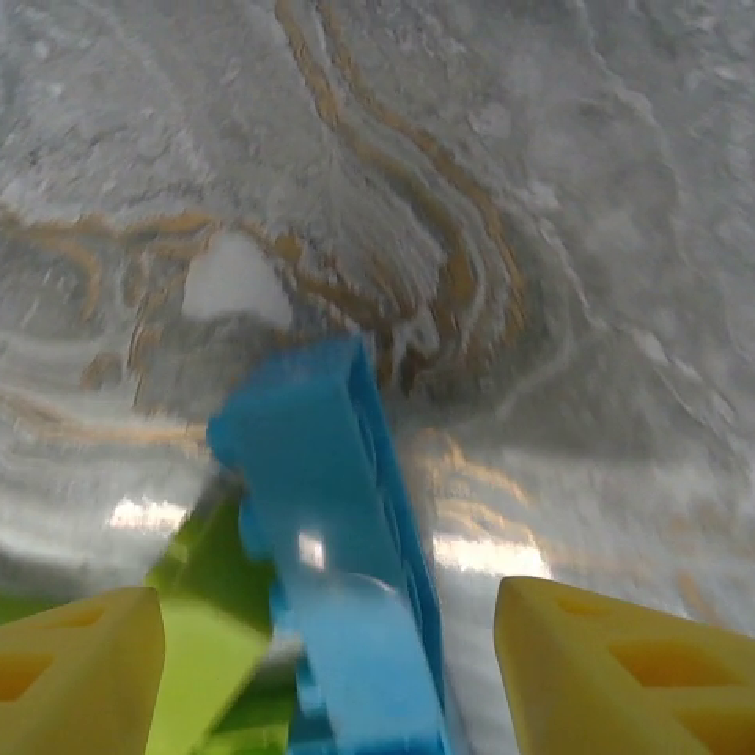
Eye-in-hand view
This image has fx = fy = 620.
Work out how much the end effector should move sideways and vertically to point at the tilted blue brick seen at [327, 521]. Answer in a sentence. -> I'd say 0.0 centimeters left and 1.3 centimeters up.
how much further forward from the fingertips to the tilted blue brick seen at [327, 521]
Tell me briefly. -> 0.5 centimeters more.
